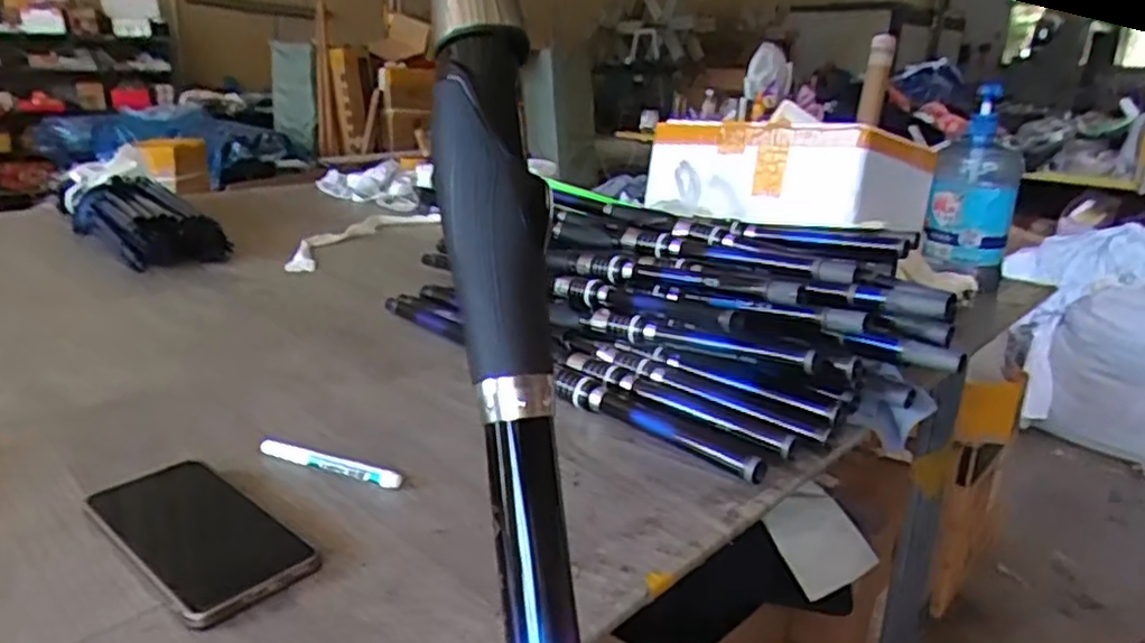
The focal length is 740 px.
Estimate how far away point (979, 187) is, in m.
1.01
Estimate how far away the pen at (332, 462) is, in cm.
53.7
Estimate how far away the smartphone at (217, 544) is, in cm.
45.7
